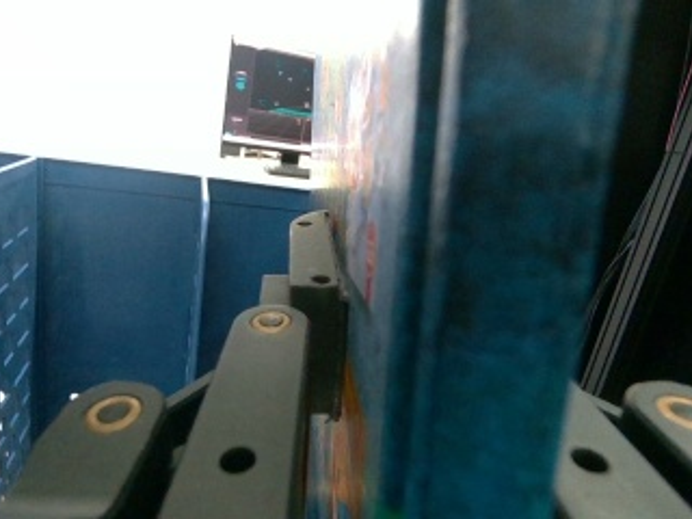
Operator: How far away from the viewer does the book at [468, 249] sit?
Robot: It's about 4.3 cm away.
Operator: distance between the book at [468, 249] and the point at [403, 293]?
Robot: About 0.7 cm apart.
Operator: Estimate the distance between the camera and the point at [680, 111].
Robot: About 133.2 cm.
Operator: Range to the point at [403, 293]?
Robot: Somewhere near 4.6 cm.
Operator: Is the point at [688, 115] set back farther from the camera than the point at [59, 377]? True or false?
Robot: true
Operator: Along the viewing direction, how far away is the point at [76, 329]?
Robot: It's about 25.2 cm away.
